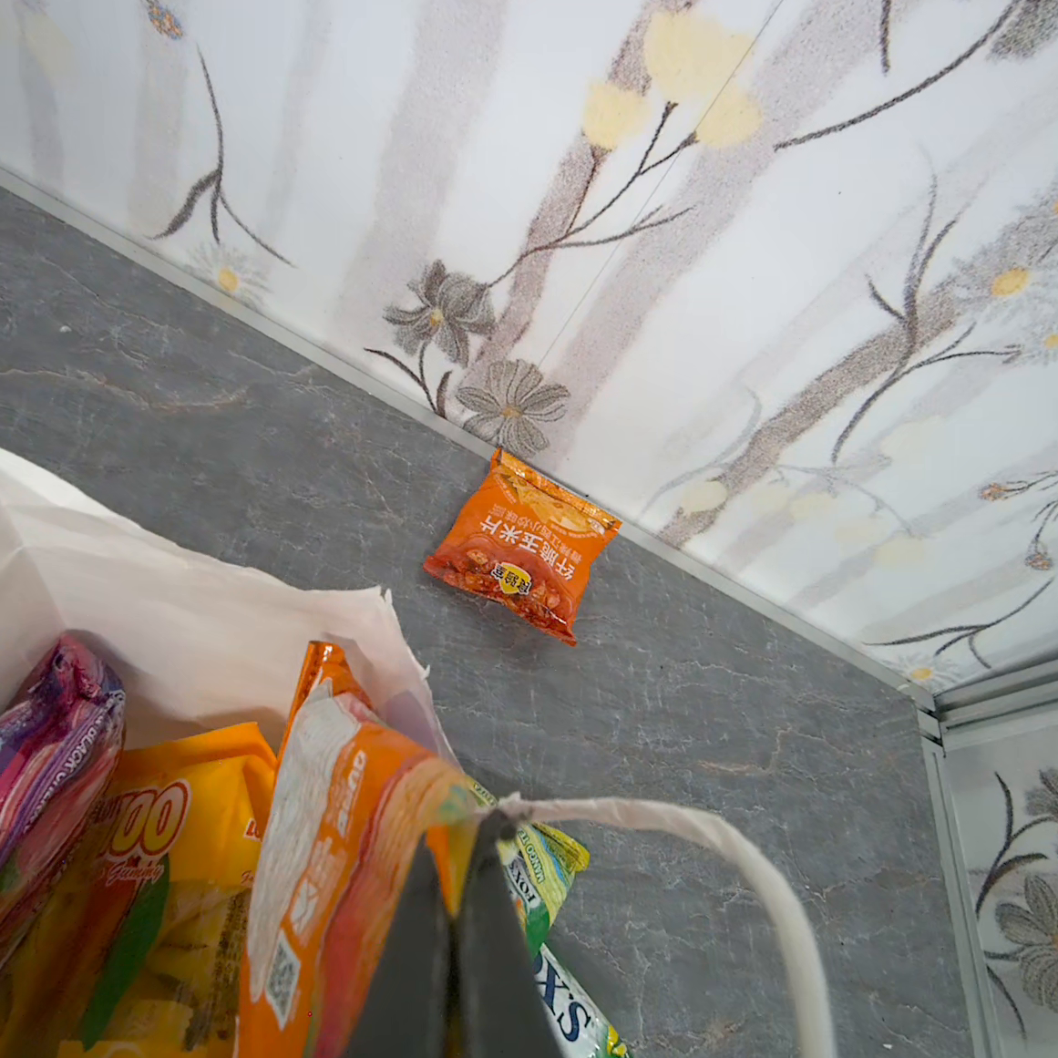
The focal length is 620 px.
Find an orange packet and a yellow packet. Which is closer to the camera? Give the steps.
Orange packet: at (524, 541), depth: about 51.4 cm
Yellow packet: at (111, 1004), depth: about 24.3 cm
Comparison: 24.3 < 51.4
Closer to the camera: yellow packet
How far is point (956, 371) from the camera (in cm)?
46.3
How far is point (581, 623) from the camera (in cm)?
53.8
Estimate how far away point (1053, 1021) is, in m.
0.534
